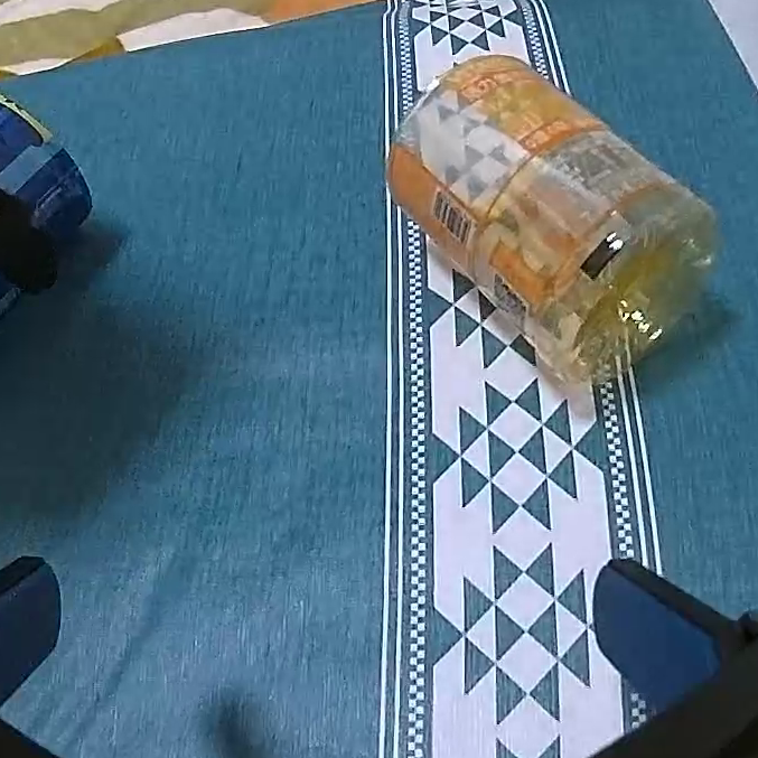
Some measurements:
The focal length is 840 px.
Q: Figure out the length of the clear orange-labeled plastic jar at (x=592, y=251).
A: 9.3 cm or so.
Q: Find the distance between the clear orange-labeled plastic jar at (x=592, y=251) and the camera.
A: Estimated at 18.4 cm.
